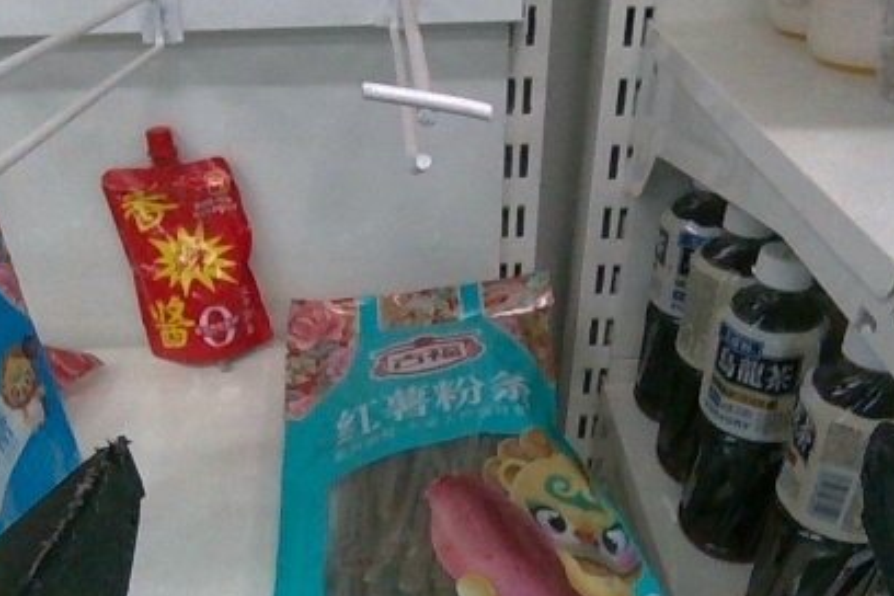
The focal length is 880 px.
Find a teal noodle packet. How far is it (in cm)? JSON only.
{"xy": [476, 548], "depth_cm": 44.1}
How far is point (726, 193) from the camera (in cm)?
44.8
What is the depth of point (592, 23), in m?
0.615
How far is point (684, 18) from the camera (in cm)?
58.8
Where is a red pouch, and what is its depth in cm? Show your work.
Location: (189, 264)
Endpoints: (153, 127), (222, 363)
Size in pixels = sqrt((222 - 153)^2 + (363 - 127)^2) = 246 px
Actual size: about 18.0 cm
Depth = focal length * actual size / size in pixels = 880 * 18.0 / 246 = 64.4 cm
